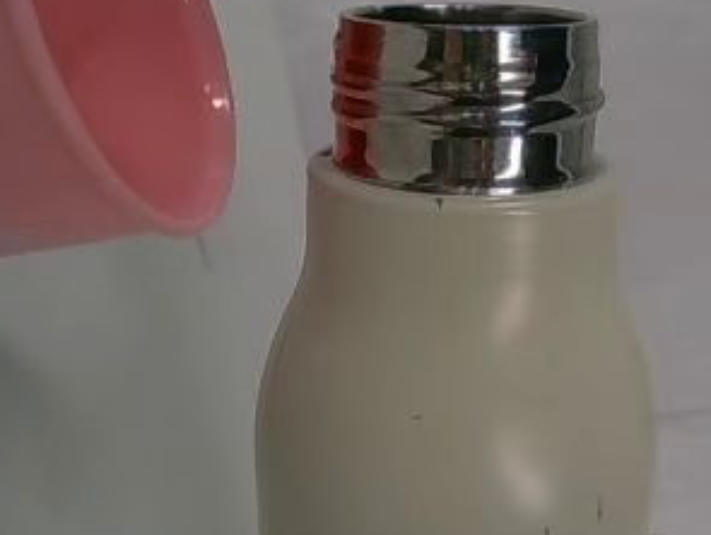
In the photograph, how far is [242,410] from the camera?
369 mm

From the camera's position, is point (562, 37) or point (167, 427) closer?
point (562, 37)

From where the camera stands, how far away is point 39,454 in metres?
0.243

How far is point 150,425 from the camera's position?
0.982 ft

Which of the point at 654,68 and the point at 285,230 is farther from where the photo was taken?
the point at 654,68

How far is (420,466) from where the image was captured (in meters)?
0.136

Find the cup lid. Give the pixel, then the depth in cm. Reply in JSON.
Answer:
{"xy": [466, 112], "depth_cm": 12.5}

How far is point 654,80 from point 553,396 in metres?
0.457

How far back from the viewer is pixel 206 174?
174 mm

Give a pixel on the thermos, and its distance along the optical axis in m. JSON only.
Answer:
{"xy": [454, 449], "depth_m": 0.134}

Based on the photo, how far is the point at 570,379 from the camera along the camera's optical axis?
13.7 cm

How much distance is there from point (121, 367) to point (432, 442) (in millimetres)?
177

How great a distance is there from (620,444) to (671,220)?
0.428 metres

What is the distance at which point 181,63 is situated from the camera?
0.183 meters

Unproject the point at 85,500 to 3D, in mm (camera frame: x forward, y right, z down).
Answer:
(257, -71, 62)

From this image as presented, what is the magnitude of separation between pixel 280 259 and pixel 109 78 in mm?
268

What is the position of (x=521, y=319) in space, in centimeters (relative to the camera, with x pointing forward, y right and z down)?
(13.2, 2.3, 0.7)

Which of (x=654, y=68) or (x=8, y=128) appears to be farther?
(x=654, y=68)

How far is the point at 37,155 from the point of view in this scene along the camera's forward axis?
0.432 ft
